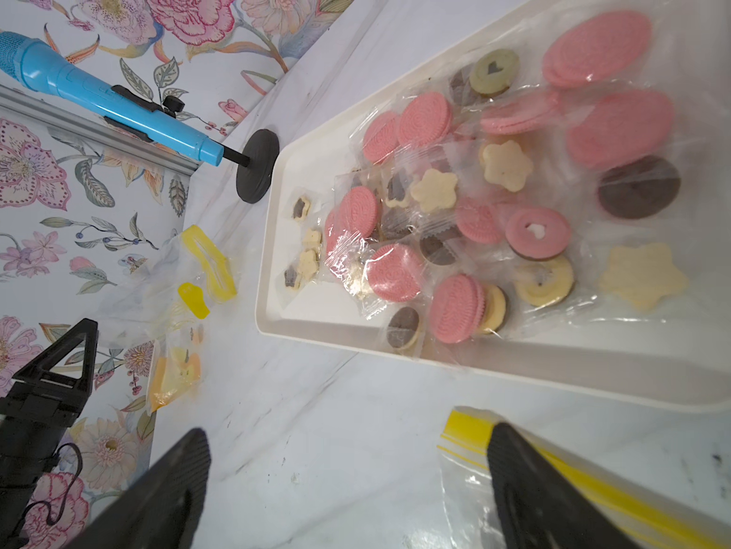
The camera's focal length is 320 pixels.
1. Estimate how far the white tray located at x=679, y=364 sits to the left or right of the gripper tips.
right 14.8 cm
